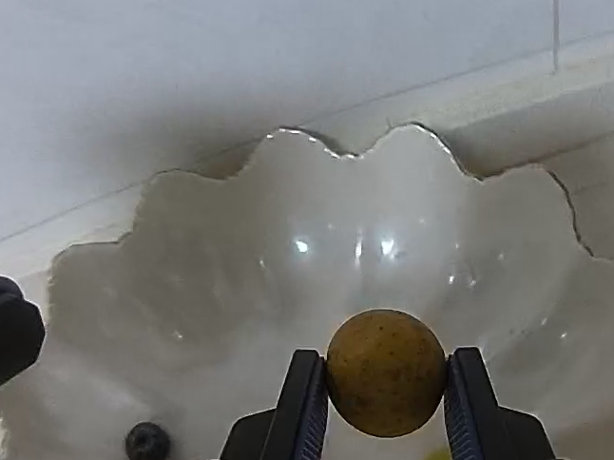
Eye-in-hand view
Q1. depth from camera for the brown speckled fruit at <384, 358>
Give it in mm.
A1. 113 millimeters

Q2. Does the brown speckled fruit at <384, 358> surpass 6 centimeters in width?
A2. No

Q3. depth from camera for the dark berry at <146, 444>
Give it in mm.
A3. 237 millimeters

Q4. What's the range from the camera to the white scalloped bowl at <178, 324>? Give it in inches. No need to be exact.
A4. 11 inches

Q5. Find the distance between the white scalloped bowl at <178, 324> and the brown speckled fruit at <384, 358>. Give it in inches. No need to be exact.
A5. 8 inches

